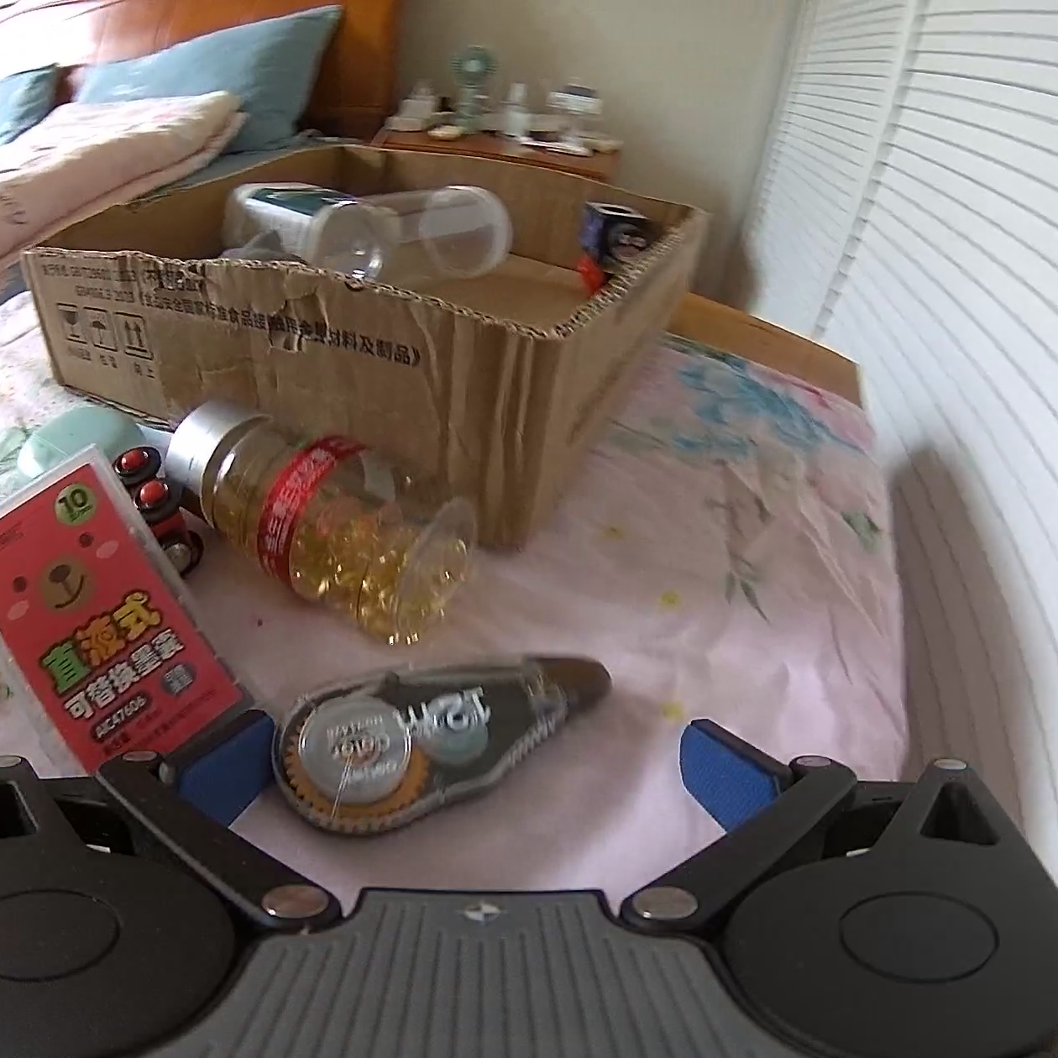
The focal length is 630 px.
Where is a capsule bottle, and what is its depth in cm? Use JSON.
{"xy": [336, 530], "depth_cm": 15.3}
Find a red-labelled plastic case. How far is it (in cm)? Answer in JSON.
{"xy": [101, 622], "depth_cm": 13.5}
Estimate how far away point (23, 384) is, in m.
0.253
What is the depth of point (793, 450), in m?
0.259
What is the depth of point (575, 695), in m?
0.155
